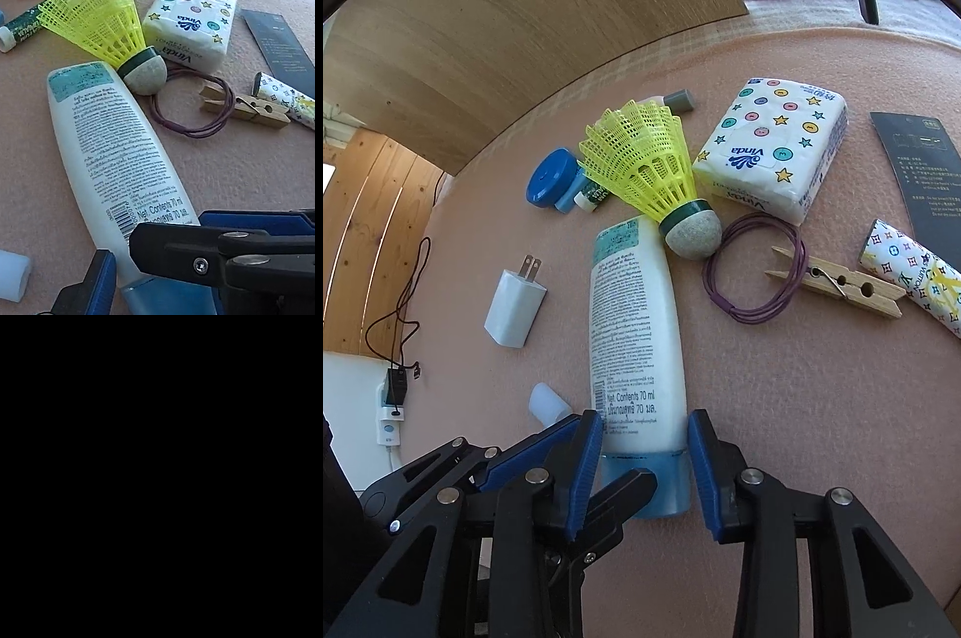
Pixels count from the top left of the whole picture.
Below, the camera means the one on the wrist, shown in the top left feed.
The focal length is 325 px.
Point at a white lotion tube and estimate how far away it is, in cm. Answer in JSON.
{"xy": [117, 153], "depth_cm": 13.7}
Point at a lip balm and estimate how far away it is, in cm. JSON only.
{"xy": [22, 27], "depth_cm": 16.7}
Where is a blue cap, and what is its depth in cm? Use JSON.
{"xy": [167, 311], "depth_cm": 12.3}
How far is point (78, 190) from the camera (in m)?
0.137
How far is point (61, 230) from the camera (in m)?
0.145
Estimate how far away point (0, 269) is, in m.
0.121
